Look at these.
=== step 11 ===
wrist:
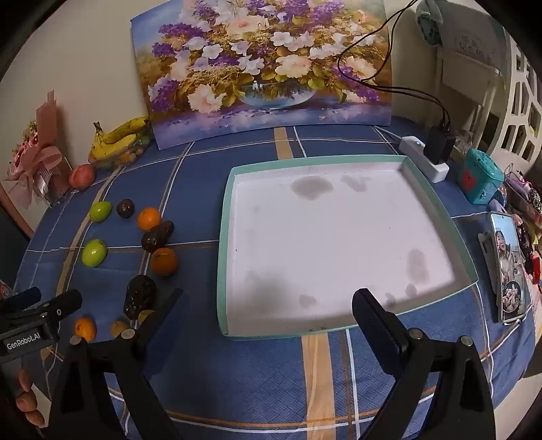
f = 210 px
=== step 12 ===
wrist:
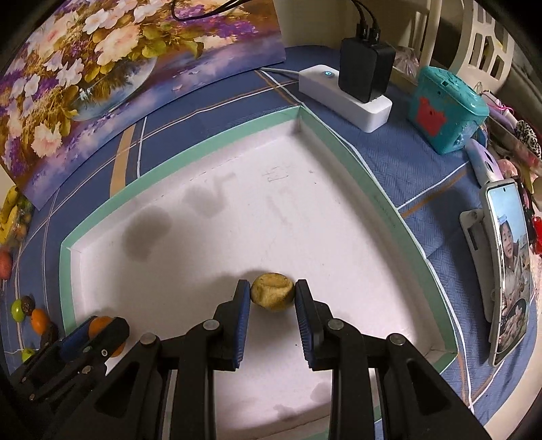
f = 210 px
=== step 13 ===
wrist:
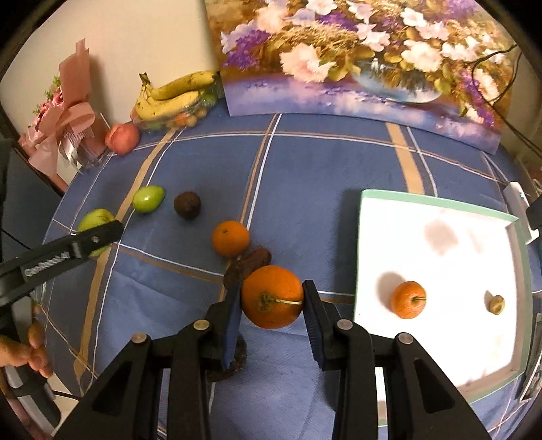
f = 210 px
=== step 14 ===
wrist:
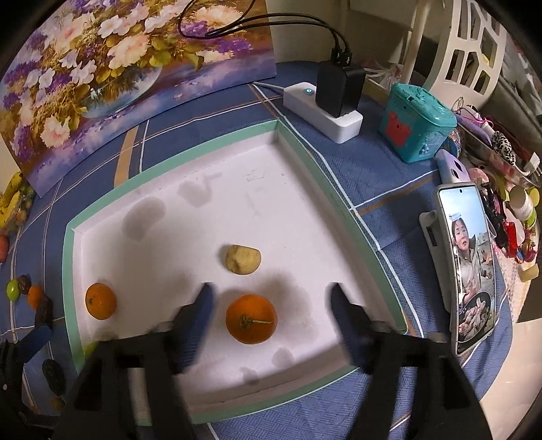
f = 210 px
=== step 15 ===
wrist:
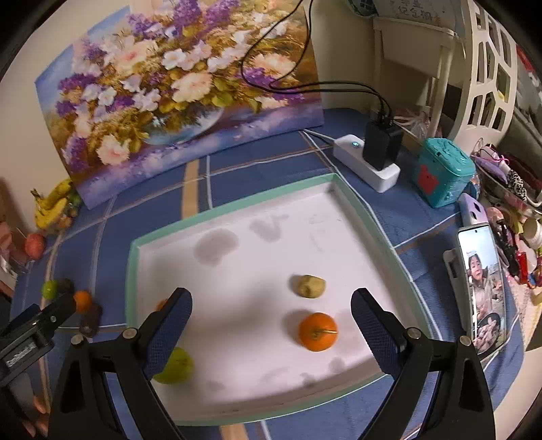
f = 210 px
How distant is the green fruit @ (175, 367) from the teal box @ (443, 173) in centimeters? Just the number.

38.3

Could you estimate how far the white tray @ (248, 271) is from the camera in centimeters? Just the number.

22.8

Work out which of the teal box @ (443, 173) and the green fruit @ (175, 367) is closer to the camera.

green fruit

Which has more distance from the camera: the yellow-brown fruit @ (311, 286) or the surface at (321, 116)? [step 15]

surface at (321, 116)

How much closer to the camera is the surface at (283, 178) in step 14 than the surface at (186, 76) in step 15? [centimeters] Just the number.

6.9

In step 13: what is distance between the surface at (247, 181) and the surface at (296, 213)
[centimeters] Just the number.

8.1

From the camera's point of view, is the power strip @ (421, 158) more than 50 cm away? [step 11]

No.

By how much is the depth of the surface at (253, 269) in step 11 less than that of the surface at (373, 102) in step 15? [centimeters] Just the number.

20.7

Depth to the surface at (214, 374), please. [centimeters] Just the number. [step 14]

13.3

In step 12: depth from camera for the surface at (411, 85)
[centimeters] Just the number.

22.5

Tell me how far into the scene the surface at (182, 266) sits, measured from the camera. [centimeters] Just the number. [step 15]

24.2

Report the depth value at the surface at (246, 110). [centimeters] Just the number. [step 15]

34.2

